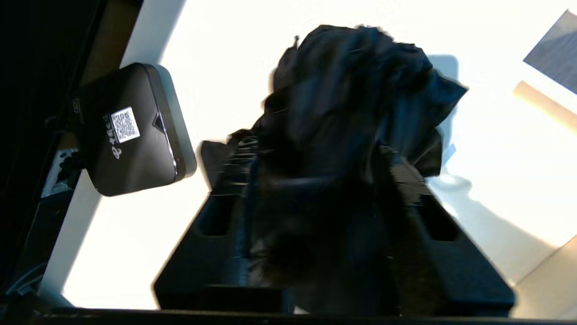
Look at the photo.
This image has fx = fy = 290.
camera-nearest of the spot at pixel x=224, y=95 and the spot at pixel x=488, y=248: the spot at pixel x=224, y=95
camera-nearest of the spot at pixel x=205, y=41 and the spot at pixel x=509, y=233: the spot at pixel x=205, y=41
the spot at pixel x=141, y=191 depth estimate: 30 centimetres
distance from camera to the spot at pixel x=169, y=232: 30 centimetres
